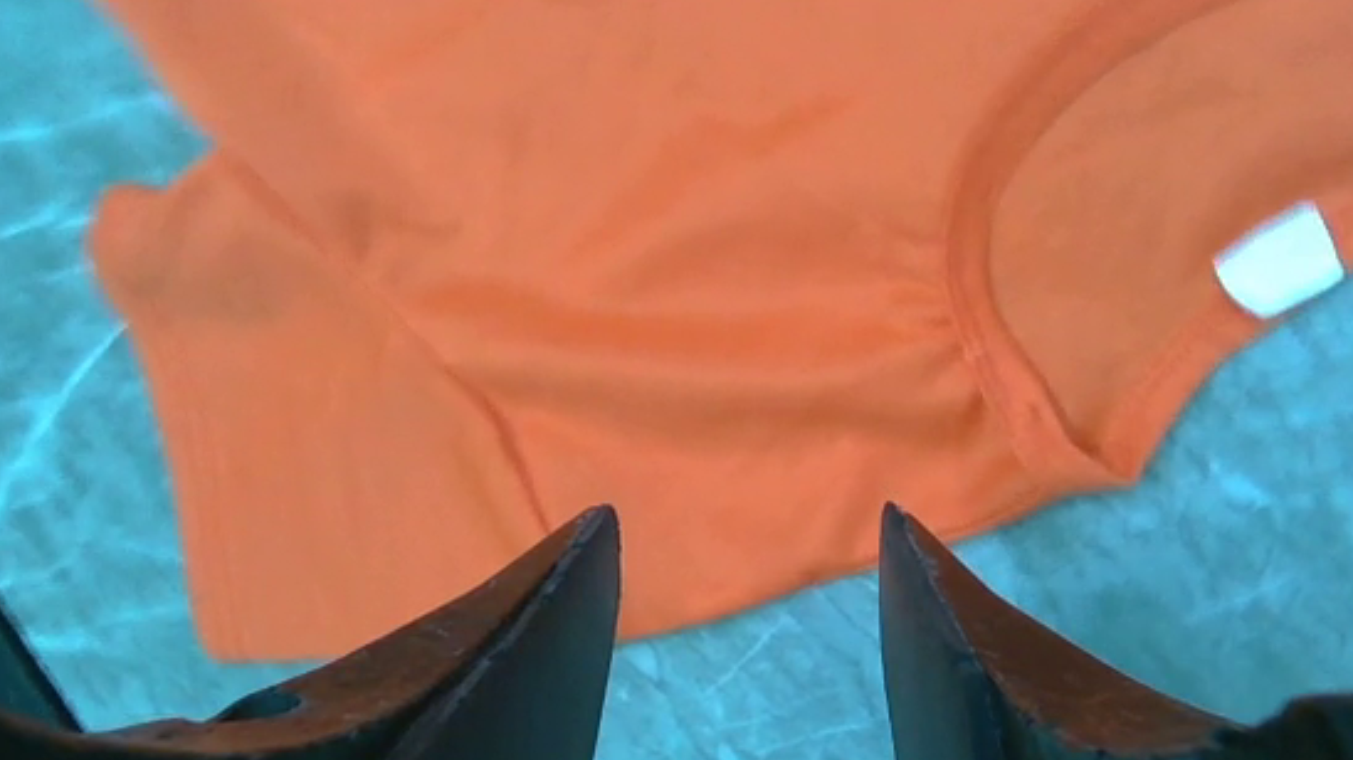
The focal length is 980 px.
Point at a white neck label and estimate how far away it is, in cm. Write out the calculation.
Position in the image: (1285, 262)
Endpoints: (1227, 290), (1331, 238)
Apparent size = √((1331 − 1227)² + (290 − 238)²) = 116 px
True size ≈ 2.6 cm
Depth = focal length × true size ÷ apparent size = 980 × 2.6 ÷ 116 = 22.0 cm
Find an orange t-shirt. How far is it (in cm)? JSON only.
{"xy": [741, 183], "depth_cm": 26.0}
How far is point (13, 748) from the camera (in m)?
0.038
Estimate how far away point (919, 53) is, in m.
0.247
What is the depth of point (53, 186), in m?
0.301
